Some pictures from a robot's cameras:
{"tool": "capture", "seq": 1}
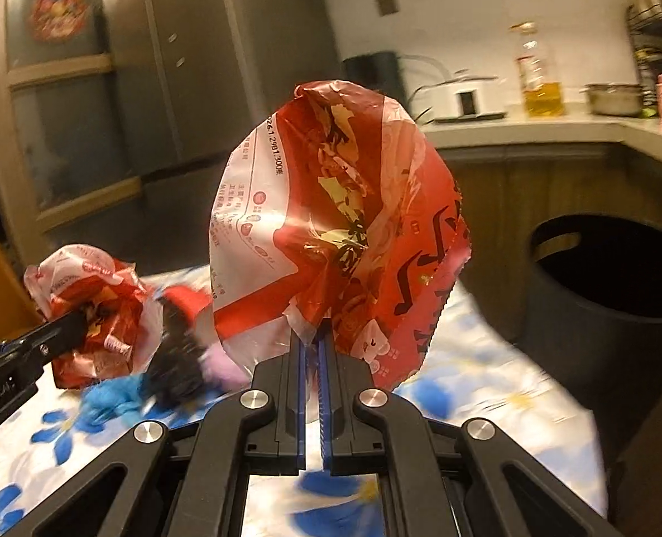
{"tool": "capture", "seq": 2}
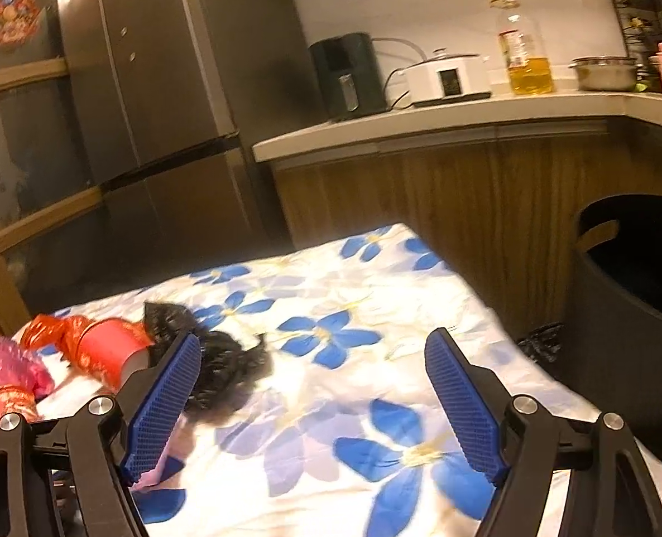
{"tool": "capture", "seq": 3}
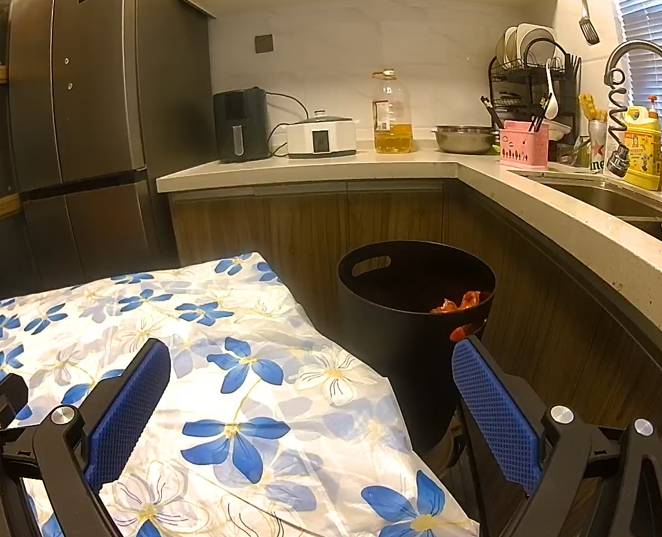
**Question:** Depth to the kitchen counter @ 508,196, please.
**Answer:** 0.587 m.

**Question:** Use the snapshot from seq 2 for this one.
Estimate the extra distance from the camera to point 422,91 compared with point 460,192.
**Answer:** 0.130 m.

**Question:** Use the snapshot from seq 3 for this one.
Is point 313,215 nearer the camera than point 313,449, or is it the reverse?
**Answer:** Point 313,449.

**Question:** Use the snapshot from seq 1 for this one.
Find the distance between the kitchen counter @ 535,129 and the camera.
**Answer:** 0.698 m.

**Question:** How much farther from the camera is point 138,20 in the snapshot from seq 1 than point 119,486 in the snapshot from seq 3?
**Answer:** 0.673 m.

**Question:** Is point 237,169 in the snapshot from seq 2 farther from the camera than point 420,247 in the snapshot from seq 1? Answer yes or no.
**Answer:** Yes.

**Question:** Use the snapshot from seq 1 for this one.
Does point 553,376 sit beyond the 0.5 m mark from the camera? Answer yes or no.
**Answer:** No.

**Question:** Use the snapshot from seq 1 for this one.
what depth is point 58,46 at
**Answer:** 0.872 m.

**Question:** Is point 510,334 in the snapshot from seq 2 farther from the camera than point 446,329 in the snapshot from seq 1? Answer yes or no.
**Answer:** Yes.

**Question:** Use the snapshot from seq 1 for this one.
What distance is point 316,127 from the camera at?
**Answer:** 0.132 m.

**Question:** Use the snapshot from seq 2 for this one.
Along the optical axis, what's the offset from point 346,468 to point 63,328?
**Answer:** 0.108 m.

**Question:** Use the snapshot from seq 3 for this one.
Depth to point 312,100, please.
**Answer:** 1.433 m.

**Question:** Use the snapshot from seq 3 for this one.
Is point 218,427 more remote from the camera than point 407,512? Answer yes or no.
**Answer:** Yes.

